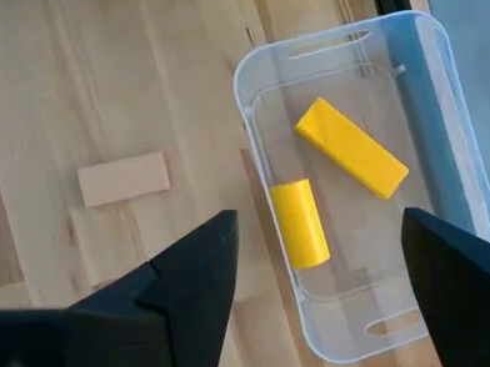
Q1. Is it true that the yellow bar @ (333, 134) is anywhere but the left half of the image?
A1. Yes

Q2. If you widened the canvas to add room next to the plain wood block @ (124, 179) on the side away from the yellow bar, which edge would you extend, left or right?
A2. Left

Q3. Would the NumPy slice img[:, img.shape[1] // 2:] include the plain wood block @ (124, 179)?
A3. No

